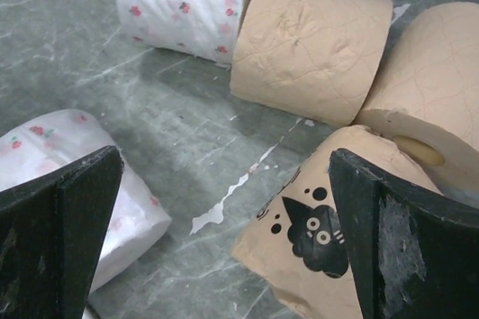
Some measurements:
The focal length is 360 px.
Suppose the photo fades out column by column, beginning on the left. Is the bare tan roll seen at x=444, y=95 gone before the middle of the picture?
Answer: no
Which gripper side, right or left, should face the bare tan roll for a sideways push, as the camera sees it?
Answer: right
